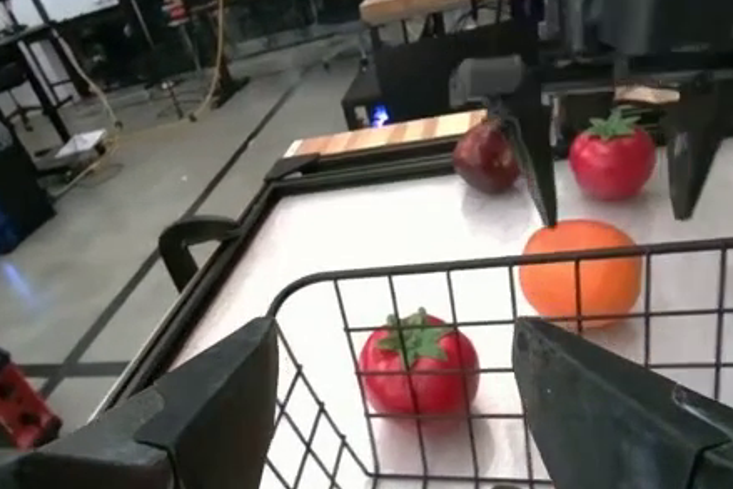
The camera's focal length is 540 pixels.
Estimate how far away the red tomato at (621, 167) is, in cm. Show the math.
Real size ≈ 6.7 cm
Edge pixels: (586, 132), (642, 188)
Apparent size = √((642 - 586)² + (188 - 132)²) = 79 px
Distance = focal length · real size / apparent size = 540 · 6.7 / 79 = 45.8 cm
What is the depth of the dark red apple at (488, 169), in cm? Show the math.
Real size ≈ 6.5 cm
Edge pixels: (469, 131), (499, 191)
Apparent size = √((499 - 469)² + (191 - 131)²) = 67 px
Distance = focal length · real size / apparent size = 540 · 6.5 / 67 = 52.4 cm
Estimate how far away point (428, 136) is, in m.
0.69
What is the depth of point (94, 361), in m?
1.94
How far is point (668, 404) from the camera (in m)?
0.07
